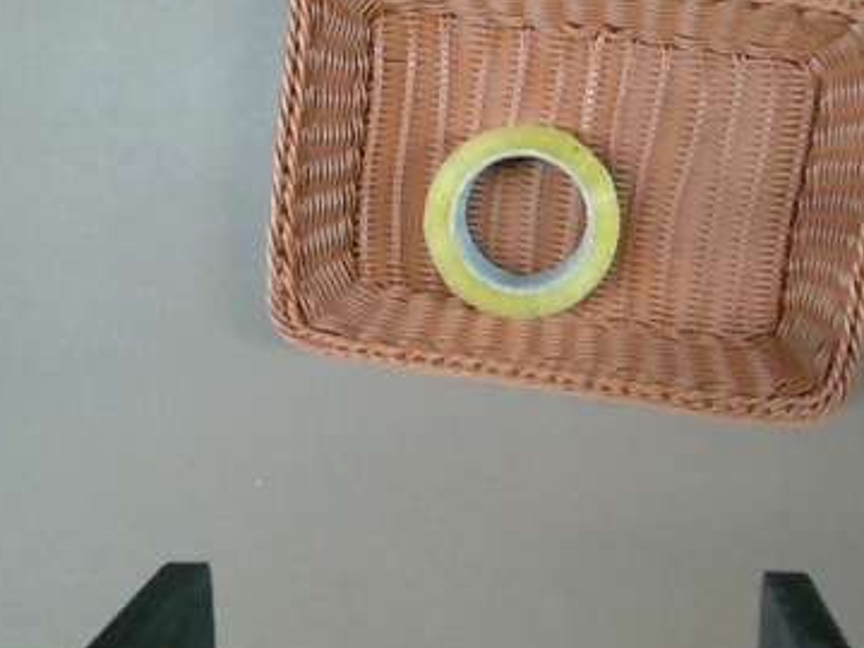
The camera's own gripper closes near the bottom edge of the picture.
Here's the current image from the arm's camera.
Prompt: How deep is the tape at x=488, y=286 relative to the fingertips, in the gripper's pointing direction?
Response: 407 millimeters

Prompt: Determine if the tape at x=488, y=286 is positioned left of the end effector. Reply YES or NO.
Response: YES

